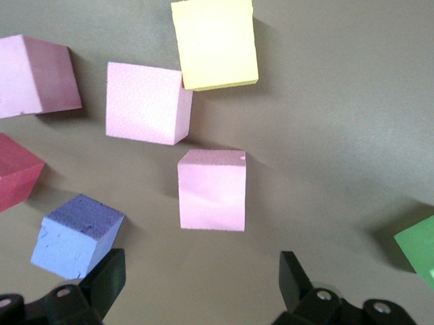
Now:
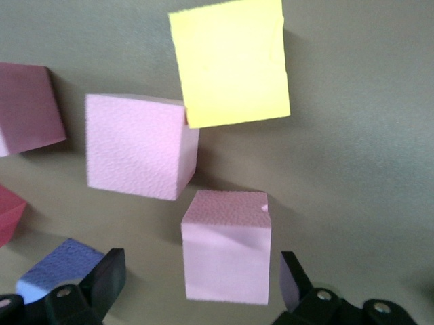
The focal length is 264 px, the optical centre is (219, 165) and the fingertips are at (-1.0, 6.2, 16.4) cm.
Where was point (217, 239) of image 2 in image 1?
[205, 177]
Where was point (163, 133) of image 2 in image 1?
[165, 91]
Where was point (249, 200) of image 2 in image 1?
[231, 154]
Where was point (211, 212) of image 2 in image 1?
[200, 159]
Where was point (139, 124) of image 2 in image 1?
[147, 85]
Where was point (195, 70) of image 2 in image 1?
[190, 45]
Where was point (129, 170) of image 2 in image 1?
[139, 121]
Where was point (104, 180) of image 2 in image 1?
[119, 129]
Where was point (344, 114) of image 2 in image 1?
[304, 86]
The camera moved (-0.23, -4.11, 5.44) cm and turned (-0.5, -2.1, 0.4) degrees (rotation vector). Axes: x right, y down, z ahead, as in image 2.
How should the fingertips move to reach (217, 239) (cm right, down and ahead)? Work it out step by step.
Same point in image 1: (205, 177)
Lens distortion: small
Without the rotation = (205, 177) rotated by (0.5, 2.1, -0.4) degrees = (215, 175)
Disparity in y = 175 − 239 = -64 px
Pixels from centre = 175 − 165 = 10 px
Depth = (focal length × move down − pixels from centre × move ahead) / disparity = (264 × (-4.11) − 10 × 5.44) / (-64) = (-1085.04 − 54.4) / (-64) = -1139.44 / (-64) = 17.8 cm
Right of the camera = (x − centre x) × depth / focal length = (217 − 219) × 17.8 / 264 = -0.1 cm
Down from the camera = (y − centre y) × depth / focal length = (239 − 165) × 17.8 / 264 = 5.0 cm
Offset = (right, down, depth) − fingertips = (-0.1, 5.0, 17.8) − (-1.0, 6.2, 16.4) = (0.9, -1.2, 1.4) cm
Would the fingertips close on that exact spot? maybe
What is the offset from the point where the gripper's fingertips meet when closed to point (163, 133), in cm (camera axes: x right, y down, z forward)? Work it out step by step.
Same point in image 1: (165, 91)
Lens distortion: small
Without the rotation = (165, 91) rotated by (0.5, 2.1, -0.4) degrees = (174, 89)
Disparity in y = 89 − 133 = -44 px
Pixels from centre = 89 − 165 = -76 px
Depth = (focal length × move down − pixels from centre × move ahead) / disparity = (264 × (-4.11) − (-76) × 5.44) / (-44) = (-1085.04 − (-413.44)) / (-44) = -671.6 / (-44) = 15.3 cm
Right of the camera = (x − centre x) × depth / focal length = (163 − 219) × 15.3 / 264 = -3.2 cm
Down from the camera = (y − centre y) × depth / focal length = (133 − 165) × 15.3 / 264 = -1.9 cm
Offset = (right, down, depth) − fingertips = (-3.2, -1.9, 15.3) − (-1.0, 6.2, 16.4) = (-2.2, -8.1, -1.1) cm
Would the fingertips close on that exact spot? no
